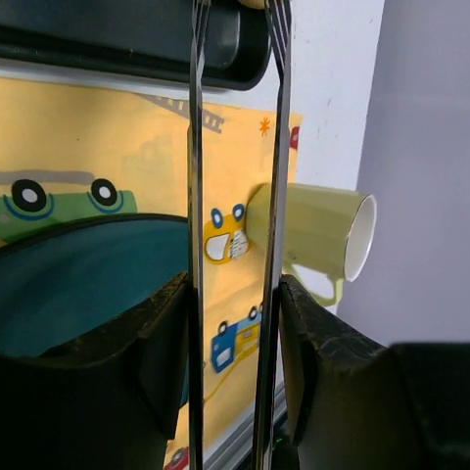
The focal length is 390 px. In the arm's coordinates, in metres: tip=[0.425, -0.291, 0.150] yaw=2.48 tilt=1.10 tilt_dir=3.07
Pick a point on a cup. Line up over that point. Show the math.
Cup: at (329, 222)
Where the gripper would land: (63, 231)
Offset right in the picture ≈ 0.191 m
Offset up in the picture ≈ -0.037 m, ignoring height (the point only appears above the landing spot because of the viewpoint)
Picture right, in the arm's axes = (cos(yaw), sin(yaw)) = (cos(2.48), sin(2.48)) = (-0.789, 0.614)
Picture up, in the arm's axes = (-sin(yaw), cos(yaw)) = (-0.614, -0.789)
Move = offset right × picture right + offset up × picture up = 0.191 × (-0.789, 0.614) + (-0.037) × (-0.614, -0.789) = (-0.128, 0.146) m
Goal = tip + move = (0.425, -0.291) + (-0.128, 0.146) = (0.297, -0.145) m
Length of the move = √((-0.128)² + 0.146²) = 0.194 m
Lined up before the move (within 0.02 m)? 0.194 ≥ 0.02, so no
